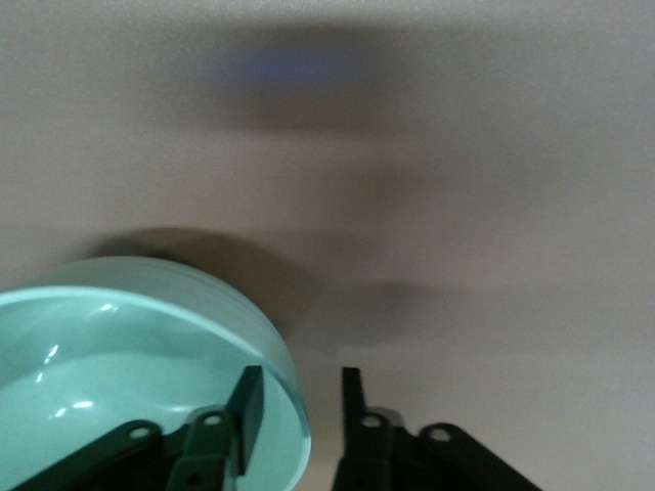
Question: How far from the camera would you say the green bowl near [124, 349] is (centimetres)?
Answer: Approximately 17.4 centimetres.

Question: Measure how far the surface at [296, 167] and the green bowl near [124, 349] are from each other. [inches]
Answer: Approximately 4.4 inches.

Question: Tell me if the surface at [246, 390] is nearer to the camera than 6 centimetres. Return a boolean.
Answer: False

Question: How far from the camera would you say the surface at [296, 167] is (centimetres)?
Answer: Approximately 14.5 centimetres.

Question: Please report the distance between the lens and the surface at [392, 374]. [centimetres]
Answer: Approximately 19.7 centimetres.

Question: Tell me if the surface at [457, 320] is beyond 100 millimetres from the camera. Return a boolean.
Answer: True

